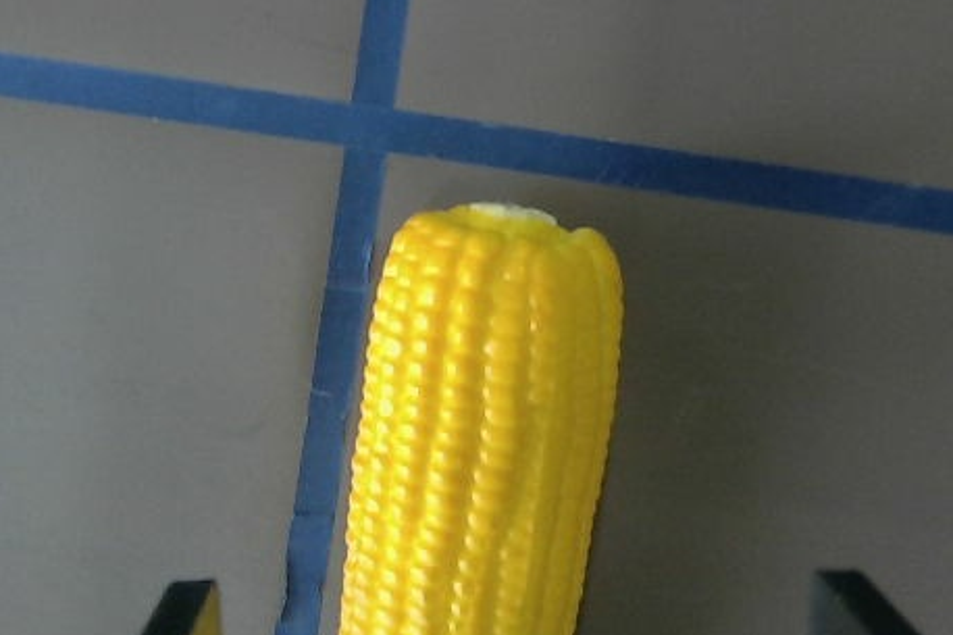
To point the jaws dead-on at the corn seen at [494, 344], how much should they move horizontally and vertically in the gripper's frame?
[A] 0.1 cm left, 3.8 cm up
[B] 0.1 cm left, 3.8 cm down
[A]
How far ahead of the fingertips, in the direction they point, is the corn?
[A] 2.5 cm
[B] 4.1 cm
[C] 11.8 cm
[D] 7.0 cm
[A]
